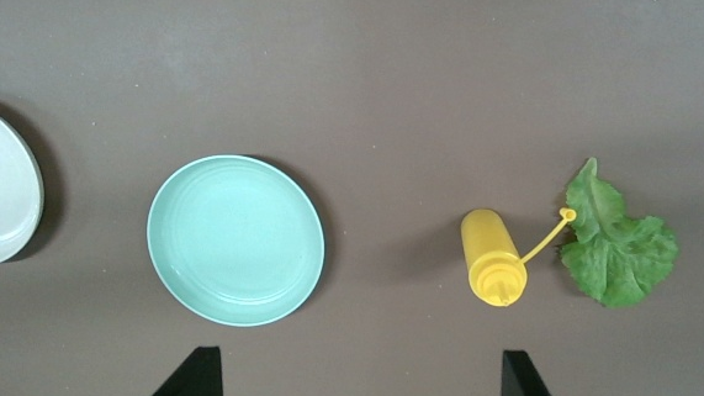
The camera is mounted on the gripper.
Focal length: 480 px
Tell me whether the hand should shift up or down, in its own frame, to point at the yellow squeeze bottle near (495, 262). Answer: Move the gripper down.
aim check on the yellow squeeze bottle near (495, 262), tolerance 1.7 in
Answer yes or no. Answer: No
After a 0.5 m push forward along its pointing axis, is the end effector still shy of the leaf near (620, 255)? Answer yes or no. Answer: No
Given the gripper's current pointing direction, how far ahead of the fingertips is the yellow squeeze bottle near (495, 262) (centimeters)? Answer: The yellow squeeze bottle near (495, 262): 22.0 cm.
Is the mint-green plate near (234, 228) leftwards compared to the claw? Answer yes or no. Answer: Yes
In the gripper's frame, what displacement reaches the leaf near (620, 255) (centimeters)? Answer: Move 25.7 cm right, 5.6 cm down and 34.7 cm forward.
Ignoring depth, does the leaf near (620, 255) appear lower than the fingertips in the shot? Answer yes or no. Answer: No.
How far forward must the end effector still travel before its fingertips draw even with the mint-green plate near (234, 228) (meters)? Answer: 0.375 m more.
